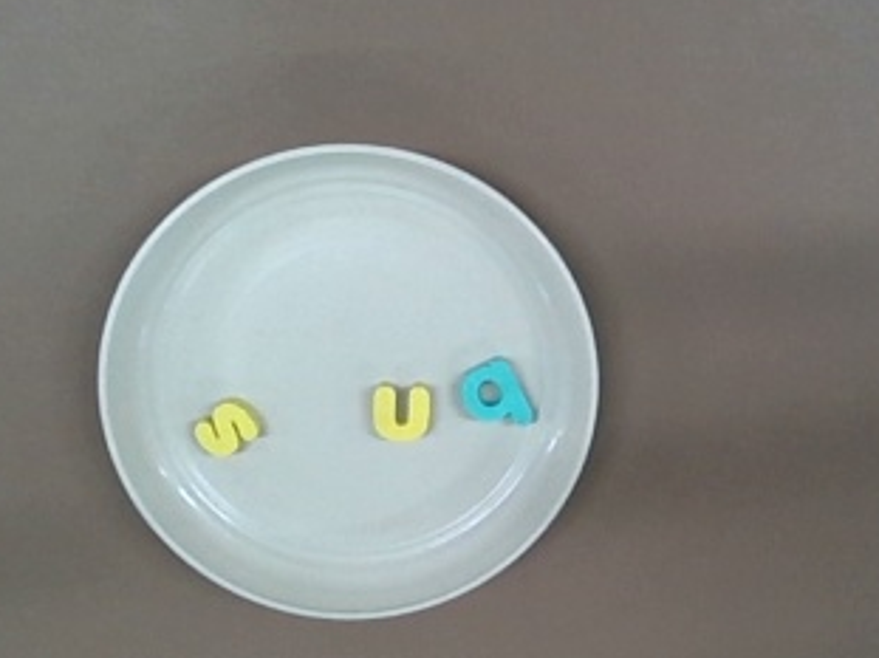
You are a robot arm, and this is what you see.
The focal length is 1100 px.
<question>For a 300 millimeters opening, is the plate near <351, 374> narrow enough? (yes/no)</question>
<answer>Yes.</answer>
